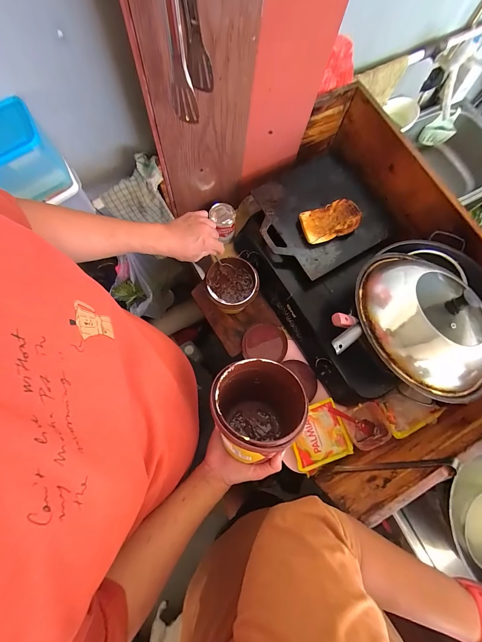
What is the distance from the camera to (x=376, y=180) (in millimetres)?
754

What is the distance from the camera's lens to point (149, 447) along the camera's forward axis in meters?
0.30

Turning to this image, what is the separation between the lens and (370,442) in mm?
673

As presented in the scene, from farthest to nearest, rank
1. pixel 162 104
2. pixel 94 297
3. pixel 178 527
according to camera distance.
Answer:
pixel 162 104 > pixel 178 527 > pixel 94 297

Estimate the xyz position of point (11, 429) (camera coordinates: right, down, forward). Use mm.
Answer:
(-151, 71, 175)

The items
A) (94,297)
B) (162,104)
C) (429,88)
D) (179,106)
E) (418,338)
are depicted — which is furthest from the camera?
(429,88)

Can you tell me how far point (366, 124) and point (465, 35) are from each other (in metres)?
0.46

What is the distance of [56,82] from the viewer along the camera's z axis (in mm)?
517

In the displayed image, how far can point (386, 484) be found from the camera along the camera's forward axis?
1.637 ft

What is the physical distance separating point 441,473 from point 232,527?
45.3 cm

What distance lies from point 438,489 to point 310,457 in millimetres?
298

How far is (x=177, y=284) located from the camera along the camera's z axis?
4.253ft

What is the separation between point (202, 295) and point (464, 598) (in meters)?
0.72

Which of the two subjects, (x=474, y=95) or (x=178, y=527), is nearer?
(x=178, y=527)

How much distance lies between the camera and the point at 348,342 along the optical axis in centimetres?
46.5

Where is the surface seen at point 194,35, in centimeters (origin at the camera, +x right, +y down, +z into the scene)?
(-6.9, -42.9, 40.1)

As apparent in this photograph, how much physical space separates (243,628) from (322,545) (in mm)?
119

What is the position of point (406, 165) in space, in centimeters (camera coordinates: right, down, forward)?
(40.7, -38.3, 65.6)

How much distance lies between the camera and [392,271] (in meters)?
0.56

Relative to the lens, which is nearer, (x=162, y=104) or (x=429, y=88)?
(x=162, y=104)

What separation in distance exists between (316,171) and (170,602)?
5.885 ft

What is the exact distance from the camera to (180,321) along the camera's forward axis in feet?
4.25

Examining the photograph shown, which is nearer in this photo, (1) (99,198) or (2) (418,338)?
(2) (418,338)
